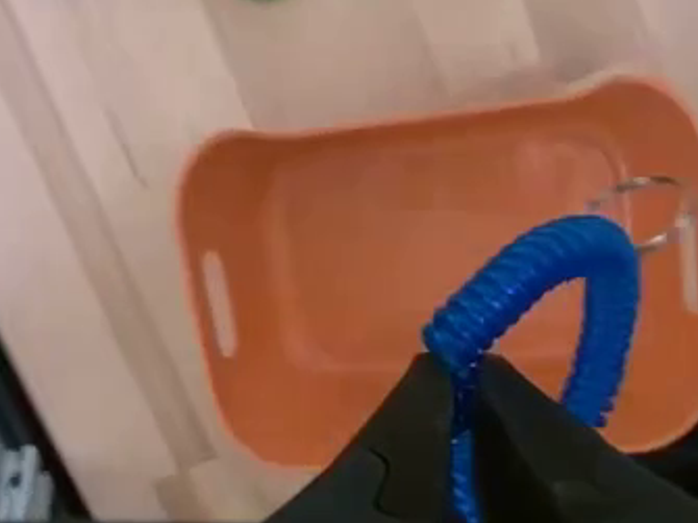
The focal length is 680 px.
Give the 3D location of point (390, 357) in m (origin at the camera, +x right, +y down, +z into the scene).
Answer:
(0.022, 0.050, 0.349)

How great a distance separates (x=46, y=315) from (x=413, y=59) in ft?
0.800

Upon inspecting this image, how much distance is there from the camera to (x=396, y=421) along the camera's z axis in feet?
0.259

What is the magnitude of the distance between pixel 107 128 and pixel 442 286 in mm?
188

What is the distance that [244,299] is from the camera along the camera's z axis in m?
0.320

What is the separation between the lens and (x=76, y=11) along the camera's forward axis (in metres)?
0.347

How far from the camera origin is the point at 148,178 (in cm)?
35.9

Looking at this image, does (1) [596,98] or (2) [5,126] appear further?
(2) [5,126]

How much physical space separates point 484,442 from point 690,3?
27.7 cm

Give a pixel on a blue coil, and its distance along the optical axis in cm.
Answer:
[536,336], 33.2 cm

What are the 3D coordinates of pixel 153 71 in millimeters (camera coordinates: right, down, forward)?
(-96, -93, 346)

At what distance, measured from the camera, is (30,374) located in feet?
1.312

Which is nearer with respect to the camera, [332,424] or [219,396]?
[219,396]

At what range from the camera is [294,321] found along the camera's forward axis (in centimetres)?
35.4

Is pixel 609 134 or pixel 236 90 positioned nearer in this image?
pixel 609 134

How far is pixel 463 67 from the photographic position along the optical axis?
31.7 cm

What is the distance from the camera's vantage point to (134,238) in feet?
1.209

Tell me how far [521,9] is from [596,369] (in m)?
0.227
